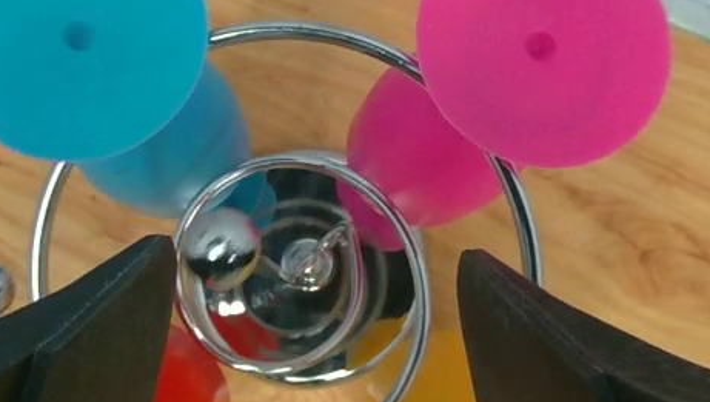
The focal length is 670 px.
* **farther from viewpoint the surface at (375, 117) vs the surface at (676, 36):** surface at (676, 36)
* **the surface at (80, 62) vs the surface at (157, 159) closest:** surface at (80, 62)
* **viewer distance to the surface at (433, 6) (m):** 0.19
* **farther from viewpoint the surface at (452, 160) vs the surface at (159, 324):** surface at (452, 160)
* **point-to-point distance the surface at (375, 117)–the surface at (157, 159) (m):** 0.09
